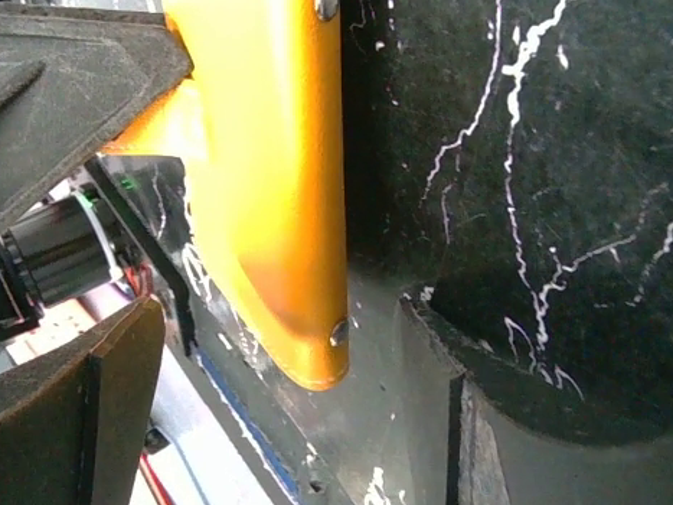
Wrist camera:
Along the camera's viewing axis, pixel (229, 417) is 36.3 centimetres out.
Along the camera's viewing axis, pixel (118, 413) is 11.1 centimetres out.
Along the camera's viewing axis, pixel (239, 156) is 14.4 centimetres out.
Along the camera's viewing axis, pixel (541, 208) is 10.7 centimetres out.
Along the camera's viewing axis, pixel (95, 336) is 11.1 centimetres out.
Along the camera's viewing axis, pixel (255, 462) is 35.2 centimetres out.
